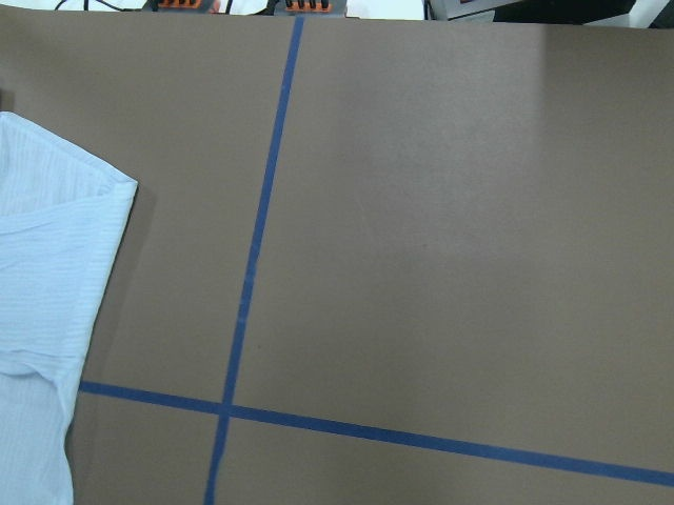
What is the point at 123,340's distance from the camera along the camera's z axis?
446 millimetres

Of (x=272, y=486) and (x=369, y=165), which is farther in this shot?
(x=369, y=165)

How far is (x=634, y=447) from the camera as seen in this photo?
369mm

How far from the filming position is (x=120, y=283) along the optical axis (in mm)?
461

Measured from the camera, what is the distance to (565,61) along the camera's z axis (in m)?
0.456

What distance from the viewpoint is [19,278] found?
47.6 cm

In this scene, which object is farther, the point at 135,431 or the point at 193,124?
the point at 193,124

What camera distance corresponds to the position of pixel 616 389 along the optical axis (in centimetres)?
38.1

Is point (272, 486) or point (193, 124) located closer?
point (272, 486)

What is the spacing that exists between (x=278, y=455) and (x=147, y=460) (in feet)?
0.374

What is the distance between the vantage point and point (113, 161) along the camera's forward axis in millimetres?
497

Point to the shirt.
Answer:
(41,264)

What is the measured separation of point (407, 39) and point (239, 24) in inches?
7.05

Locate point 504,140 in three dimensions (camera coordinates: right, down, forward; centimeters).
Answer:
(15.2, -10.1, 44.5)

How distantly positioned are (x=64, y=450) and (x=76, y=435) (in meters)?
0.016

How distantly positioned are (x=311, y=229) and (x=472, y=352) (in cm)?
17.7

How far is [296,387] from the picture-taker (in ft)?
1.360

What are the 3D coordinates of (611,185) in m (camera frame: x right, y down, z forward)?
(0.237, -0.057, 0.422)
